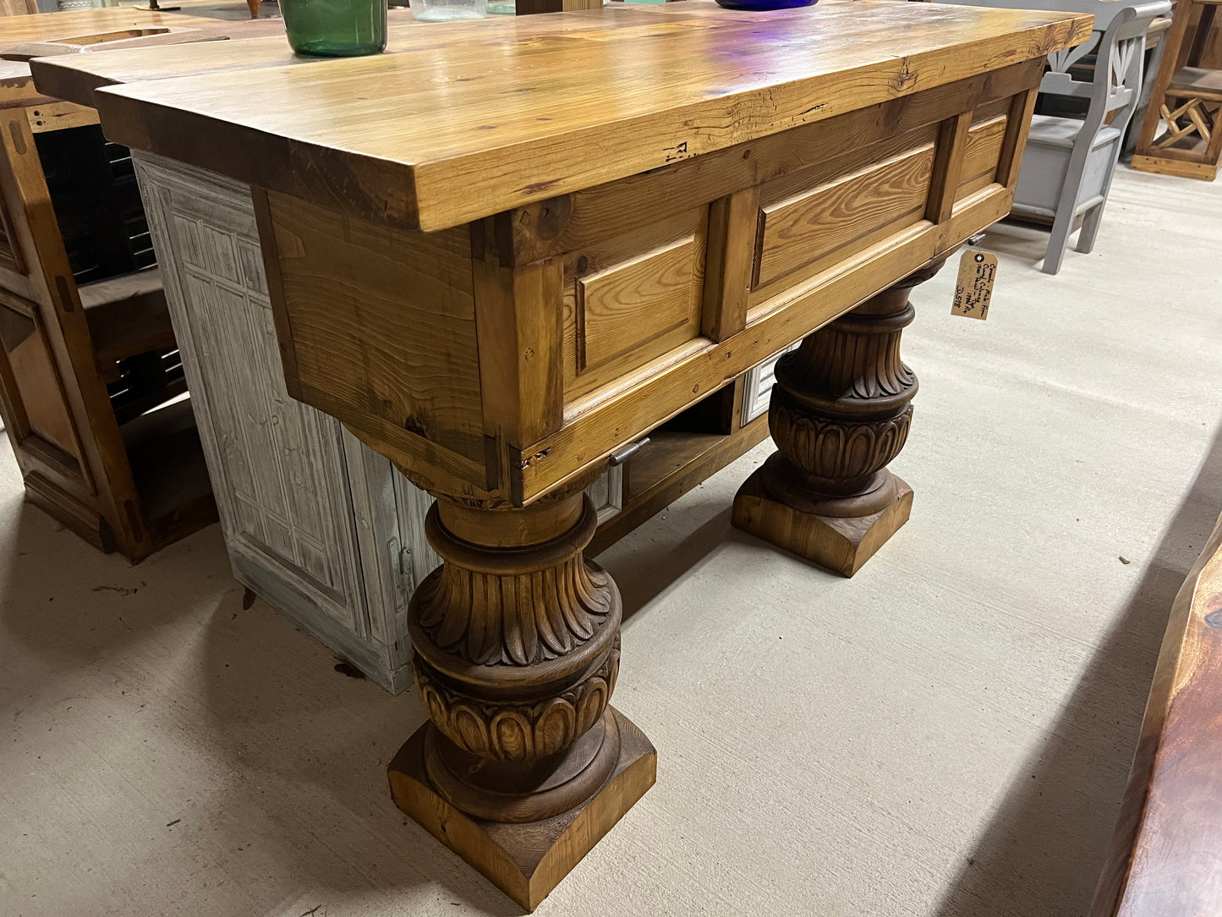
The distressed gray cabinet at 293,449 vs the square wooden base block at 819,529: is the first one farther from the camera? Return a boolean.
False

From this vantage point, how far off is the spot at 821,579?
2.00 m

Work out which of the spot at 529,556 and the spot at 857,544 is closer to the camera.
The spot at 529,556

